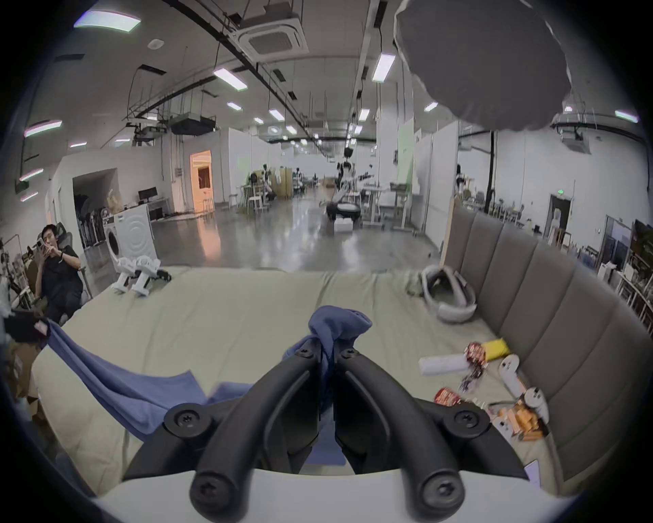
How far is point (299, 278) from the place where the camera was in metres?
0.877

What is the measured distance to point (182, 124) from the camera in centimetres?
408.2

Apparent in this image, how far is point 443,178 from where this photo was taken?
2.248 meters

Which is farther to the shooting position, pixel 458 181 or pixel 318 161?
pixel 318 161

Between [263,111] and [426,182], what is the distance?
6.504 meters

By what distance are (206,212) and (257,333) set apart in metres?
6.660

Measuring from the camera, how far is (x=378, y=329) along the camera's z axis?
578 millimetres

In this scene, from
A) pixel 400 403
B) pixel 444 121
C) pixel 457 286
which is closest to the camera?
pixel 400 403

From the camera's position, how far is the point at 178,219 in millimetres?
5047

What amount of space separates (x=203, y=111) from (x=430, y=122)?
26.143 ft

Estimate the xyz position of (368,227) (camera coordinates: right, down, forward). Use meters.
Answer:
(0.823, -0.661, 3.680)

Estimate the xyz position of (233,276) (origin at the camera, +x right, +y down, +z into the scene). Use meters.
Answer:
(-0.457, 0.074, 0.884)

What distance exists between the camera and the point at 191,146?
536.1cm

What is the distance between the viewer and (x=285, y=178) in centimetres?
635.7

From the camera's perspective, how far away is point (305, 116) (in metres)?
6.168

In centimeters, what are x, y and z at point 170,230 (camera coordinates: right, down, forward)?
(-406.8, -82.4, 395.7)

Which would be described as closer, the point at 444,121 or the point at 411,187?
the point at 411,187

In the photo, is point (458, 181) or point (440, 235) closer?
point (440, 235)

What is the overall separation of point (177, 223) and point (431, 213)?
6.454 m

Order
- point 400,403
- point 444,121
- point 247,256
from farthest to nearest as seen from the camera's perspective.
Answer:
point 444,121 → point 247,256 → point 400,403

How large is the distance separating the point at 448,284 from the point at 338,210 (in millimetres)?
3356

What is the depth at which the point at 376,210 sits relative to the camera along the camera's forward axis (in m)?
4.217

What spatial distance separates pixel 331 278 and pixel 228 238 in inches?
115.08
